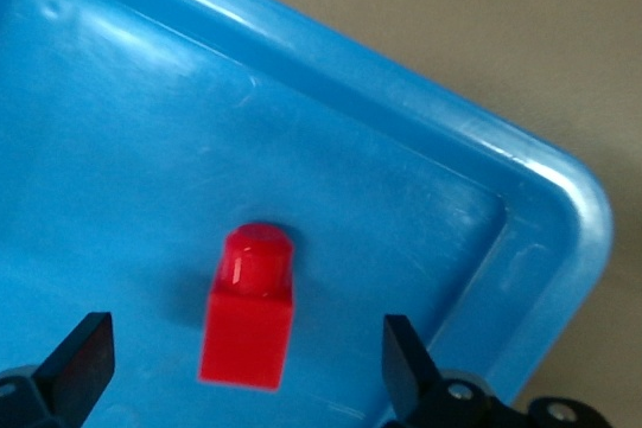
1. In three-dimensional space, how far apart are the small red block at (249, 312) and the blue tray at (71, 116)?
103 millimeters.
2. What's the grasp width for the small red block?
31 millimeters.
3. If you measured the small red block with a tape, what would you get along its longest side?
62 millimeters.
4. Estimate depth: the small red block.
167 millimeters.
